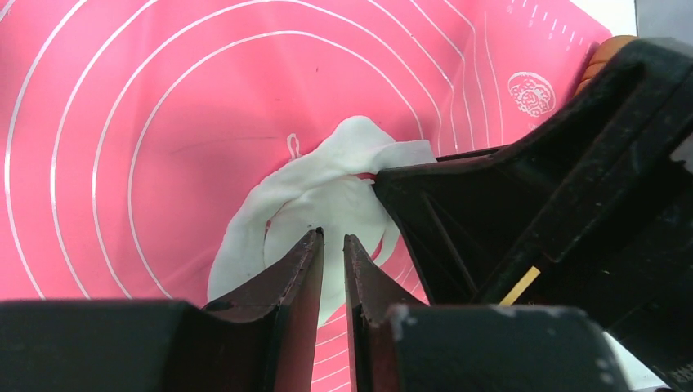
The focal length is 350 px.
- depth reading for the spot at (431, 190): 0.140m
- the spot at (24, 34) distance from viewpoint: 0.111m
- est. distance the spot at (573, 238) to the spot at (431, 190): 0.060m
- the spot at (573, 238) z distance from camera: 0.085m
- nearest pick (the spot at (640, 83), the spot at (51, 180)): the spot at (640, 83)
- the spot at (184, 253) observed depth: 0.150m
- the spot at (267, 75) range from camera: 0.146m
